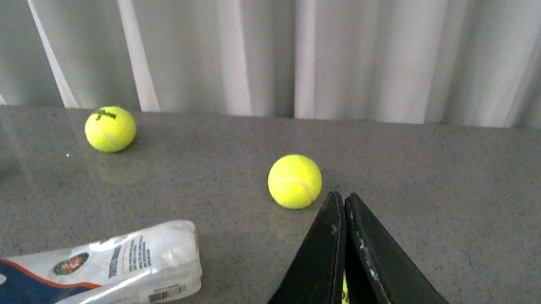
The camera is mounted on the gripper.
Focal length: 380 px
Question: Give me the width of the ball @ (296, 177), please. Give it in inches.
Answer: Roughly 2.6 inches.

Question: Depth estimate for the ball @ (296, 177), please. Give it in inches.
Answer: Roughly 17.7 inches.

